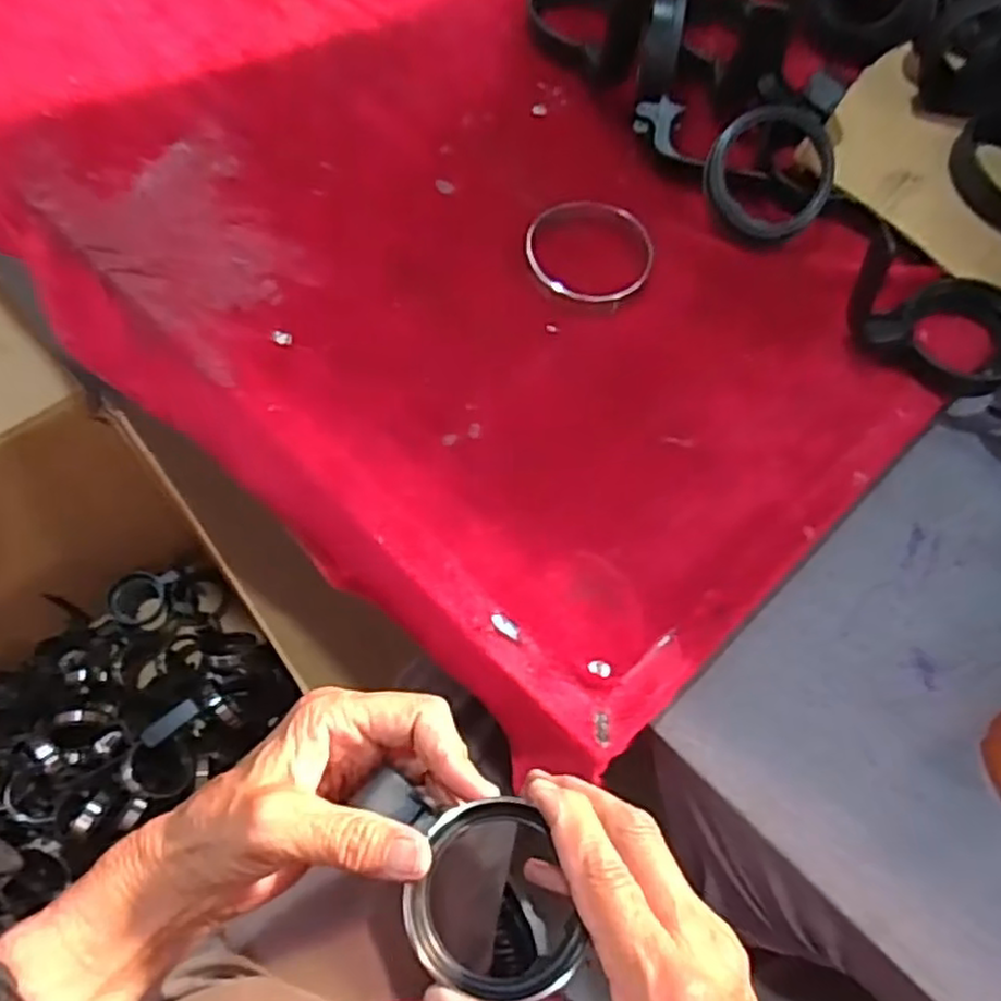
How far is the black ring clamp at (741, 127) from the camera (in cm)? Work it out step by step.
Edge pixels: (770, 103), (770, 246)
Actual span ≈ 8.1 cm
Span in the image = 246 − 103 = 143 px
Focal length ≈ 790 px
Depth = focal length × actual span / span in the image = 790 × 8.1 / 143 = 44.7 cm
